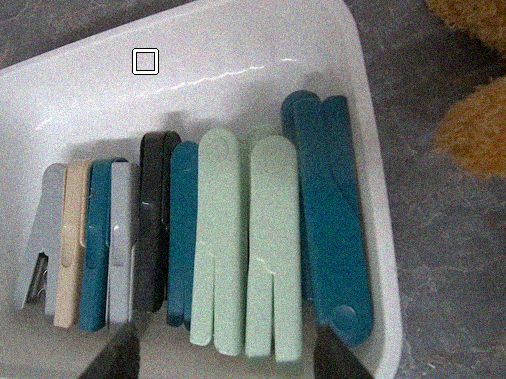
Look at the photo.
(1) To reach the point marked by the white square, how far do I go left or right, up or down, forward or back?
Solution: Should be 7.2cm to the left, 5.8cm up and 19.1cm forward.
